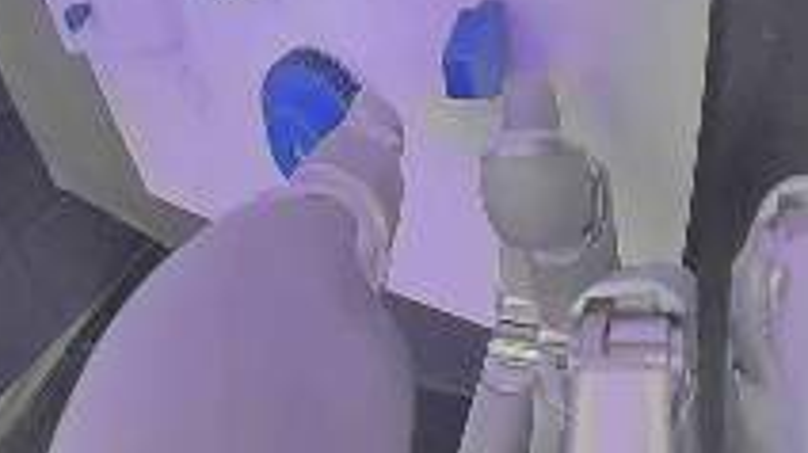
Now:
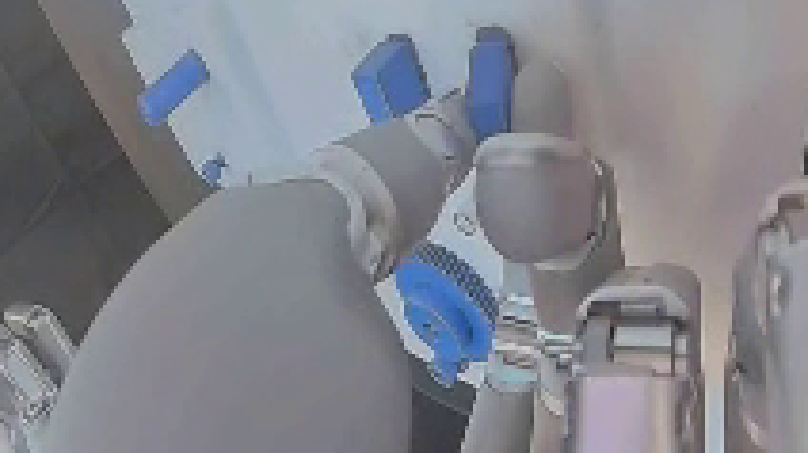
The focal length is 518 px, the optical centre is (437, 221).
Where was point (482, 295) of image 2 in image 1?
[349, 95]
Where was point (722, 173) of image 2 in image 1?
out of view
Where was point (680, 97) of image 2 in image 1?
out of view
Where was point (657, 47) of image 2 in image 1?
out of view
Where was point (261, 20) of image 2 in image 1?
out of view
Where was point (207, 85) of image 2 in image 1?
out of view
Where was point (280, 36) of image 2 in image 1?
out of view
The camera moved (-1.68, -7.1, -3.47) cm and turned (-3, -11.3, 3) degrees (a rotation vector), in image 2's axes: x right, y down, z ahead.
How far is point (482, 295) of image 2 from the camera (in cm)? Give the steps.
In image 1: (349, 95)
Lens distortion: too large to triangulate
Depth ≈ 22.0 cm
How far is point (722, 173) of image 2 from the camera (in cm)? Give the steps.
In image 1: out of view, so can't triangulate
Depth ≈ 11.7 cm
